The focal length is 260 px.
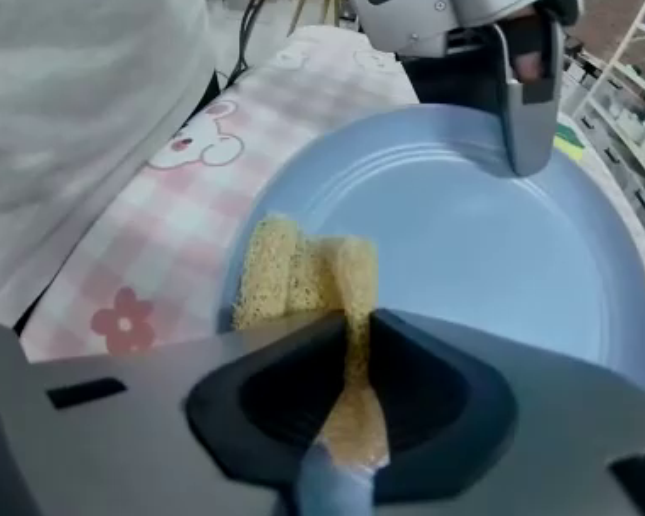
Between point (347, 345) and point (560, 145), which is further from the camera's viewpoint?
point (560, 145)

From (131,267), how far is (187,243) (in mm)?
39

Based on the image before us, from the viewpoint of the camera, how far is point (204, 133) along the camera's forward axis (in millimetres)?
193

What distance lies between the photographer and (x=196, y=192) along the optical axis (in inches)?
6.75

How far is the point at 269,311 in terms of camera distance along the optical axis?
120 mm

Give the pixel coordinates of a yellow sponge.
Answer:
[301, 267]

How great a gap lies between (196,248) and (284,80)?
21.3cm

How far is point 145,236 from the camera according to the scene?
0.155 metres

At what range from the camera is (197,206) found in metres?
0.168

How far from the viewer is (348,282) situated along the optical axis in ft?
0.363

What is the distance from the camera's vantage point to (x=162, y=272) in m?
0.149

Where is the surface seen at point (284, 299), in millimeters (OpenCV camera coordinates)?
(-17, 19, 121)

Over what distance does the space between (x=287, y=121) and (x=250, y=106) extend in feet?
0.137

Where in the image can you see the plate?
(523, 253)

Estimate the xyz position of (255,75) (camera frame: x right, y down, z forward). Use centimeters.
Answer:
(-8.3, -19.8, 23.8)

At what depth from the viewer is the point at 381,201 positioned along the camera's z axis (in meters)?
0.141

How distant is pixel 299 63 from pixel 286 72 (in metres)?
0.034

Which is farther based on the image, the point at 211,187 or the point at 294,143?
the point at 294,143

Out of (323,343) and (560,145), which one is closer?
(323,343)
